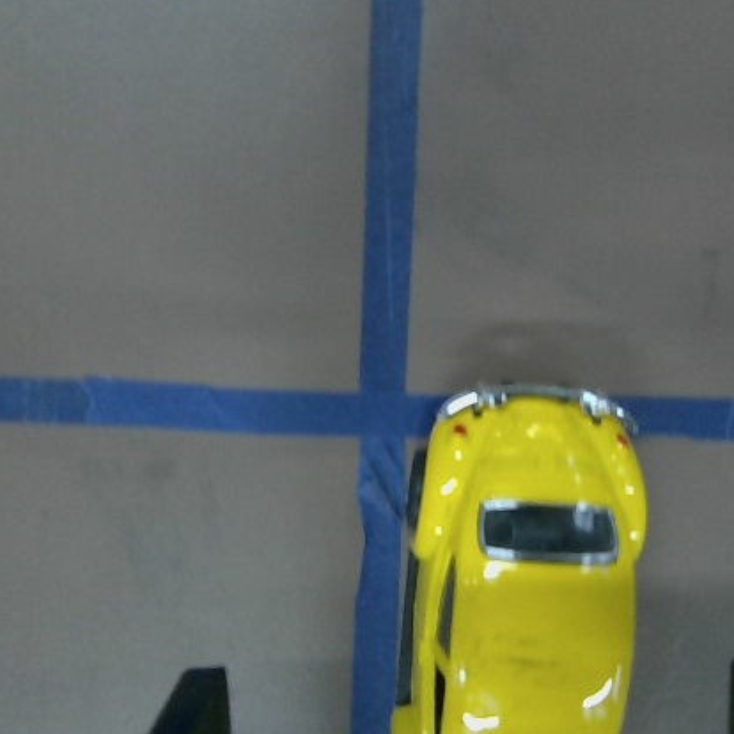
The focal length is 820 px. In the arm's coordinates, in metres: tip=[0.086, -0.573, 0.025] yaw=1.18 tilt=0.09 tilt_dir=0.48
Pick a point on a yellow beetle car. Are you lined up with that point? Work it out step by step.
Yellow beetle car: at (525, 507)
Spot straight below the gripper: (473, 681)
Offset right in the picture: about 0.009 m
Offset up in the picture: about 0.035 m
Picture right, in the arm's axes = (cos(yaw), sin(yaw)) = (cos(1.18), sin(1.18)) = (0.381, 0.925)
Picture up, in the arm's axes = (-sin(yaw), cos(yaw)) = (-0.925, 0.381)
Move = offset right * picture right + offset up * picture up = 0.009 * (0.381, 0.925) + 0.035 * (-0.925, 0.381) = (-0.029, 0.022) m
New position = tip + move = (0.086, -0.573) + (-0.029, 0.022) = (0.057, -0.551) m
Length of the move = sqrt((-0.029)^2 + 0.022^2) = 0.036 m
Lined up (within 0.02 m)? 0.036 >= 0.02, so no
